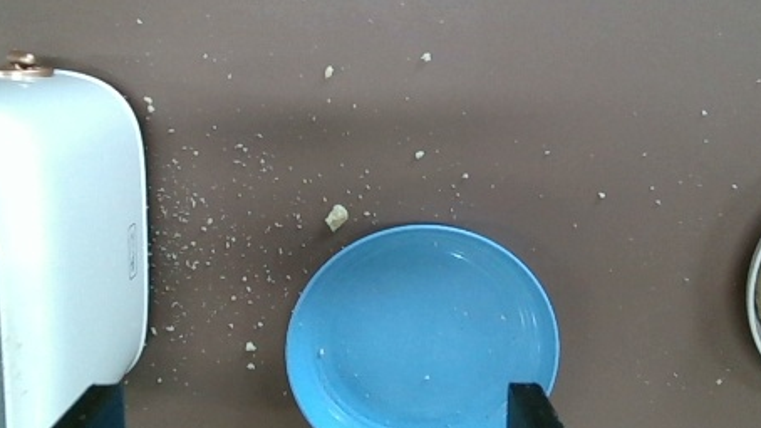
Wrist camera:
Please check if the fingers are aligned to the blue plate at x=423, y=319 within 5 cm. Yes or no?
No.
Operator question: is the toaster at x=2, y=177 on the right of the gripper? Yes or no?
No.
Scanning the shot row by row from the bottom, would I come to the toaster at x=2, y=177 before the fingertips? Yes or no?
No.
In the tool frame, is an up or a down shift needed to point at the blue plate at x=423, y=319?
down
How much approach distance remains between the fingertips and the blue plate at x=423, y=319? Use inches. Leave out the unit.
12.4
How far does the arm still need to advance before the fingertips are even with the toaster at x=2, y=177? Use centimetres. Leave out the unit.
14.5
